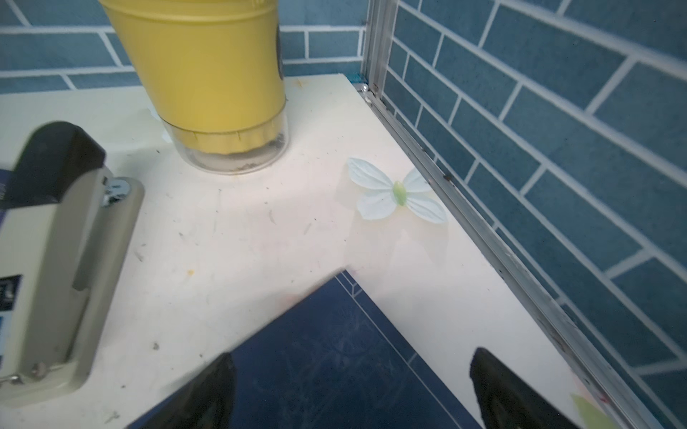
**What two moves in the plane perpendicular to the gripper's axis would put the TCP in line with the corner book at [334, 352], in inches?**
0.3 in to the left / 1.5 in down

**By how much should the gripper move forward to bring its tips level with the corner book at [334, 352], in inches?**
1.2 in

